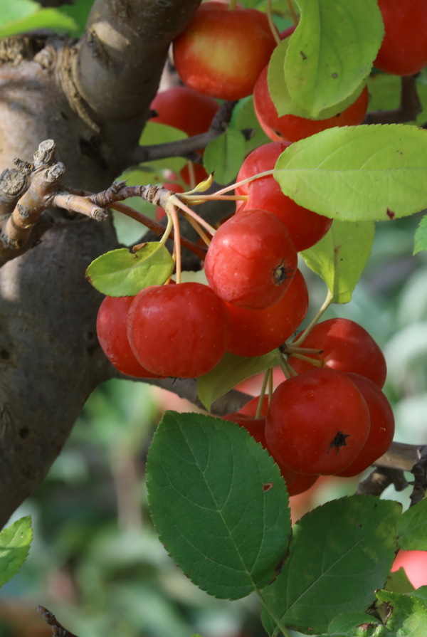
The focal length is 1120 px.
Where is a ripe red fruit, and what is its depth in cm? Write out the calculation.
Position in the image: (296, 122)
Endpoints: (255, 111), (363, 118)
Apparent span = √((363 − 255)² + (118 − 111)²) = 108 px
Physical span ≈ 3.9 cm
Distance from the camera = focal length × physical span / apparent span = 1120 × 3.9 / 108 = 40.4 cm
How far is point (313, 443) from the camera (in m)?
0.347
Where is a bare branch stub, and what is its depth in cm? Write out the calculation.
Position in the image: (382, 481)
Endpoints: (357, 487), (404, 476)
Apparent span = √((404 − 357)² + (487 − 476)²) = 48 px
Physical span ≈ 1.9 cm
Distance from the camera = focal length × physical span / apparent span = 1120 × 1.9 / 48 = 44.3 cm
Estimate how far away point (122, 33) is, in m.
0.430
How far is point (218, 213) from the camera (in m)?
0.478
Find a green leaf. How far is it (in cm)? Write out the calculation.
Position in the image: (217, 504)
Endpoints: (180, 414), (252, 589)
Apparent span = √((252 − 180)² + (589 − 414)²) = 189 px
Physical span ≈ 5.8 cm
Distance from the camera = focal length × physical span / apparent span = 1120 × 5.8 / 189 = 34.4 cm
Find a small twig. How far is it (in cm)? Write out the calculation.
Position in the image: (185, 143)
Endpoints: (129, 164), (236, 103)
Apparent span = √((236 − 129)² + (164 − 103)²) = 123 px
Physical span ≈ 5.2 cm
Distance from the camera = focal length × physical span / apparent span = 1120 × 5.2 / 123 = 47.3 cm
